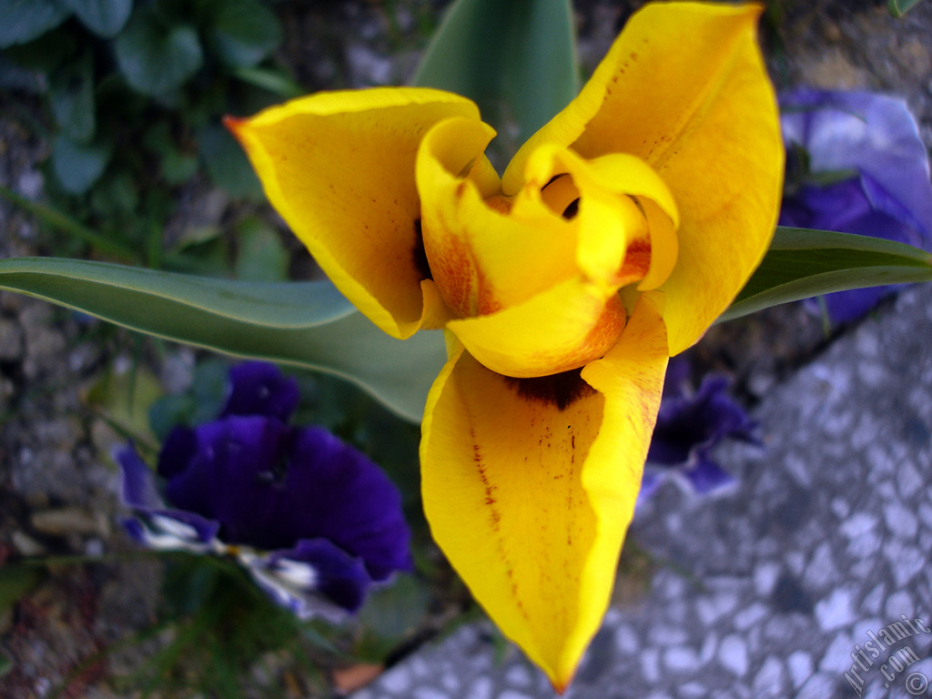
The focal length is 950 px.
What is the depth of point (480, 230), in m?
0.12
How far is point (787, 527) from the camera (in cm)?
26.8
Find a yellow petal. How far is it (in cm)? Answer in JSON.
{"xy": [543, 486], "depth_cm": 13.1}
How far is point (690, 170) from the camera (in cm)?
12.8
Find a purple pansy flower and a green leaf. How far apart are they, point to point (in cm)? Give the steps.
Purple pansy flower: pixel (271, 499), depth ≈ 19.7 cm
Green leaf: pixel (75, 98), depth ≈ 24.3 cm
Gap across the image ≈ 11.3 cm
Depth gap = 24.3 − 19.7 = 4.6 cm
Total distance = √(gap across the image² + depth gap²) = √(11.3² + 4.6²) = 12.2 cm
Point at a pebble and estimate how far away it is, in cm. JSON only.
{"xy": [66, 521], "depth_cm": 25.9}
